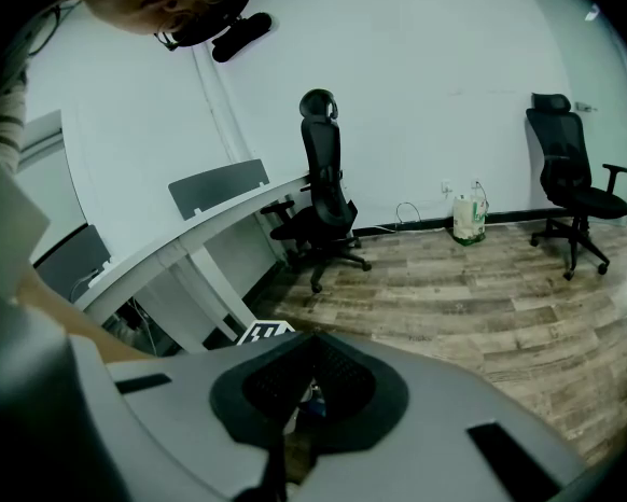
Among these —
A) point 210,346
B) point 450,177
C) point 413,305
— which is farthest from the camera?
point 450,177

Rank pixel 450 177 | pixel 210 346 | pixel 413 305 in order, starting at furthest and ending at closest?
pixel 450 177 > pixel 210 346 > pixel 413 305

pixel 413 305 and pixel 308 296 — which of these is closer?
pixel 413 305

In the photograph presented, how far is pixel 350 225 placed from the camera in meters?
1.015

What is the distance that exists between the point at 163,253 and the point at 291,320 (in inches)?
32.28

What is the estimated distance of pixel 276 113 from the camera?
1137mm

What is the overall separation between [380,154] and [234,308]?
54.25 inches

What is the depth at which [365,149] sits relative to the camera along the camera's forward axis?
1.144m

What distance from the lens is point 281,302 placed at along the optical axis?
115.7cm

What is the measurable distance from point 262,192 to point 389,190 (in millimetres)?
1112

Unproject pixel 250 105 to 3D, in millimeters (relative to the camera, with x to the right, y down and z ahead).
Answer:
(-564, -1301, 1130)

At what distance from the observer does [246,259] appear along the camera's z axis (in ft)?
4.150

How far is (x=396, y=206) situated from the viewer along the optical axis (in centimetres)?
130.0

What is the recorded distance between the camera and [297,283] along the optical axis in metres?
1.288

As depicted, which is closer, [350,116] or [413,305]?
[413,305]

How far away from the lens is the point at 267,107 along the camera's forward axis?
3.667 ft

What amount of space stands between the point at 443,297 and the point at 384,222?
886 mm

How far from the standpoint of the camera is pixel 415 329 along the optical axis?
641 millimetres

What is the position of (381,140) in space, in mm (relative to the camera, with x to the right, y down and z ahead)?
(519, -846, 1065)

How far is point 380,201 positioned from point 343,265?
64.8cm

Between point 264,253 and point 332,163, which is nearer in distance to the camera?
point 332,163

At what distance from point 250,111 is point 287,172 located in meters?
0.675

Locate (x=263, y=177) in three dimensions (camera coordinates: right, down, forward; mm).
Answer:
(-425, -627, 1300)
